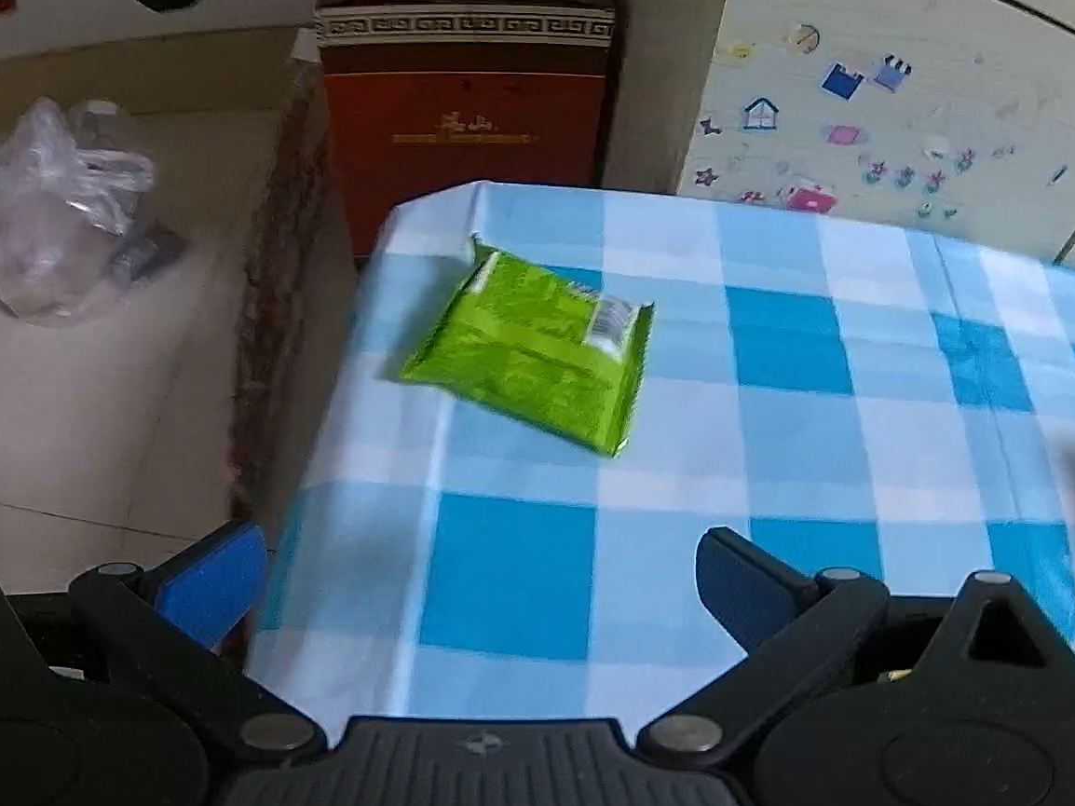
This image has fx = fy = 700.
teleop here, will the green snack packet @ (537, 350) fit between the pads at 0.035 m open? No
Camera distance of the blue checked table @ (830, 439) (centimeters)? 24.3
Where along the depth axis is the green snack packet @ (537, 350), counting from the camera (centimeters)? 25.1
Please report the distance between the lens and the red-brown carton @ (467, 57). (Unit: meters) 0.444
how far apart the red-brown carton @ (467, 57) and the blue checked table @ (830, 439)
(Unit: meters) 0.346
